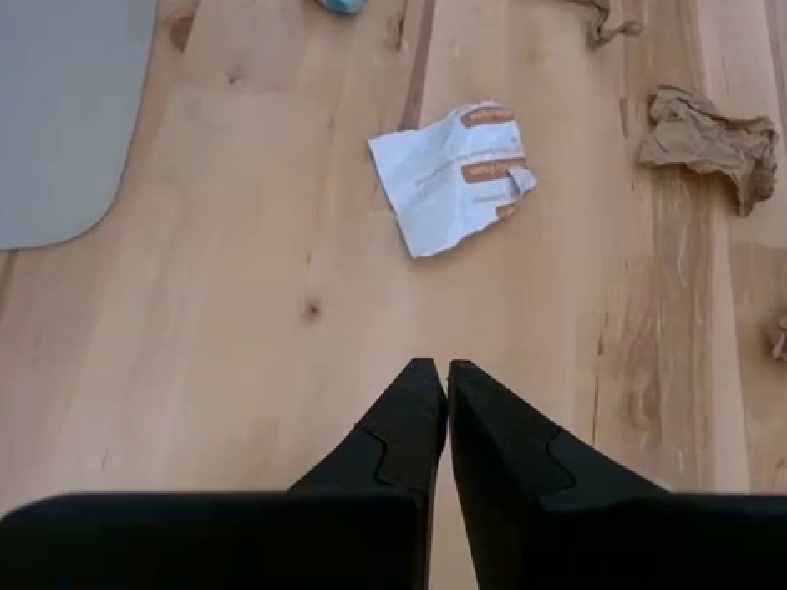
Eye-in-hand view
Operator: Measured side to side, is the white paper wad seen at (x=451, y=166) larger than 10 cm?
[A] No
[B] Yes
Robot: A
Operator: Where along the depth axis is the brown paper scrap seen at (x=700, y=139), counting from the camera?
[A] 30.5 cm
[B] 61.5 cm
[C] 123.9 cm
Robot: A
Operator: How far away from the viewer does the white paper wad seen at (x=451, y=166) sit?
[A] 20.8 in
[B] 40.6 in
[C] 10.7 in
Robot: C
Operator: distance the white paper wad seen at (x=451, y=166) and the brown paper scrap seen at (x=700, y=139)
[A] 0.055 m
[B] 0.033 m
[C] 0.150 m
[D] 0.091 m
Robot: C
